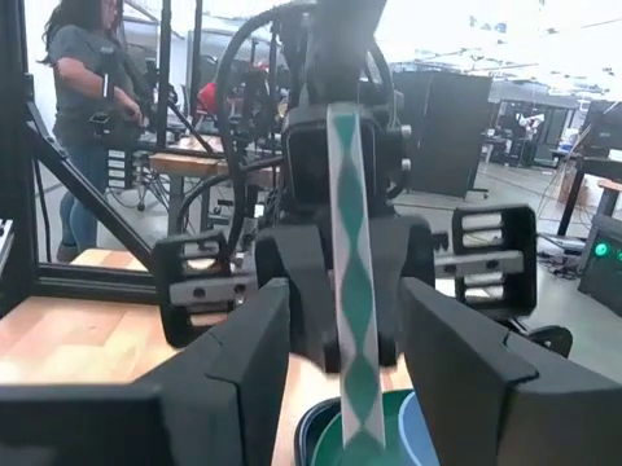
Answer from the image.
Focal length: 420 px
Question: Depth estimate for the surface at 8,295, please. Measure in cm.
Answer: 55.4 centimetres

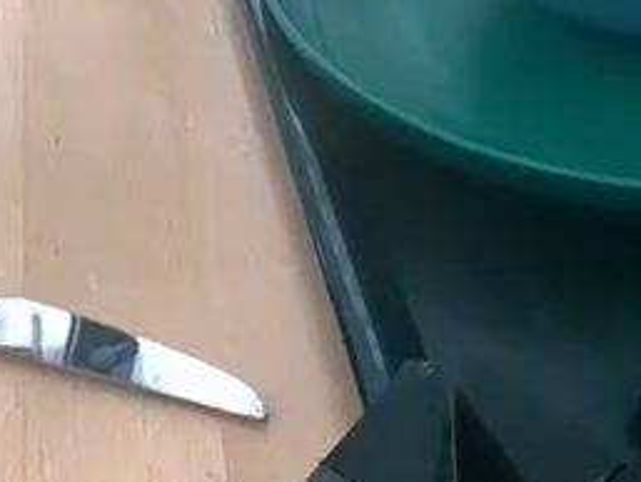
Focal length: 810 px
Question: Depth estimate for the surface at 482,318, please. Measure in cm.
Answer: 21.0 centimetres

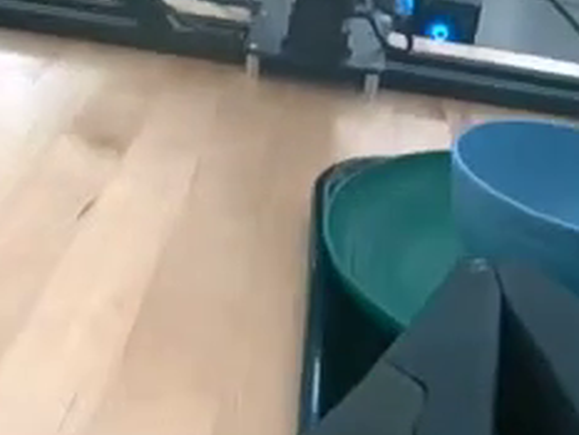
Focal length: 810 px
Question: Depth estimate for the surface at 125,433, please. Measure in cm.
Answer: 33.4 centimetres

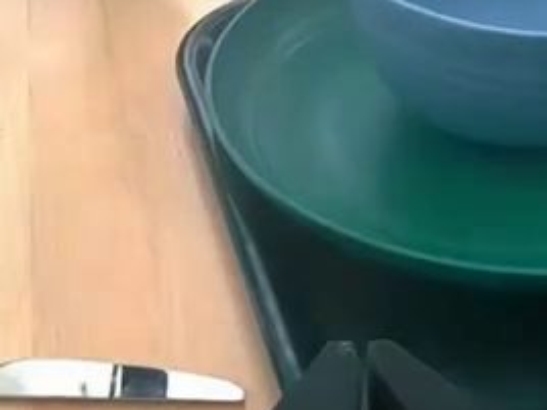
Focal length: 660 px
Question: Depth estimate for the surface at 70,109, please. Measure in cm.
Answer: 34.7 centimetres

